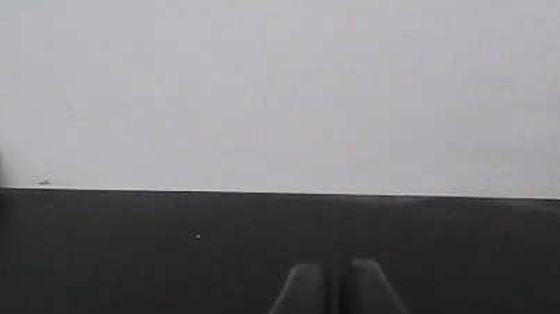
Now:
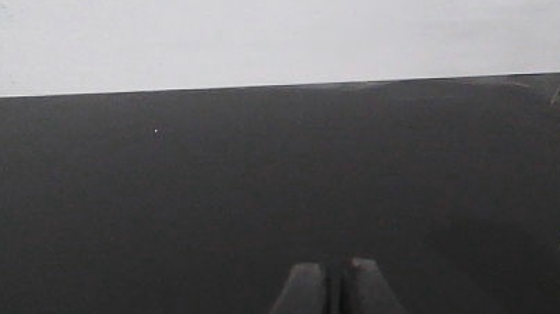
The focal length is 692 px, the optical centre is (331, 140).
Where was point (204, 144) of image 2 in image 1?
[242, 255]
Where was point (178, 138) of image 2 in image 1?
[218, 247]
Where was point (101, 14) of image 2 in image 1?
[157, 119]
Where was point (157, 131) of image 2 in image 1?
[199, 238]
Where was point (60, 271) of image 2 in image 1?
out of view
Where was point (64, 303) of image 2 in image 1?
out of view
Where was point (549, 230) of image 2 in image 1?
out of view
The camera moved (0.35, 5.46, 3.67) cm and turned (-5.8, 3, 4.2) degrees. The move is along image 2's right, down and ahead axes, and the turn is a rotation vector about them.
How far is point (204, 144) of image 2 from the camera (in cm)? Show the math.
Match in image 1: (242, 255)
Lens distortion: small
Without the rotation = (242, 255) rotated by (5.8, -3, -4.2) degrees = (212, 192)
Disparity in y = 192 − 144 = 48 px
Pixels from centre = 192 − 140 = 52 px
Depth = (focal length × move down − pixels from centre × move ahead) ÷ disparity = (692 × 5.46 − 52 × 3.67) ÷ 48 = (3778.32 − 190.84) ÷ 48 = 3587.48 ÷ 48 = 74.7 cm
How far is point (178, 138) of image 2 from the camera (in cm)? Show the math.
Match in image 1: (218, 247)
Lens distortion: small
Without the rotation = (218, 247) rotated by (5.8, -3, -4.2) degrees = (188, 186)
Disparity in y = 186 − 138 = 48 px
Pixels from centre = 186 − 140 = 46 px
Depth = (focal length × move down − pixels from centre × move ahead) ÷ disparity = (692 × 5.46 − 46 × 3.67) ÷ 48 = (3778.32 − 168.82) ÷ 48 = 3609.5 ÷ 48 = 75.2 cm
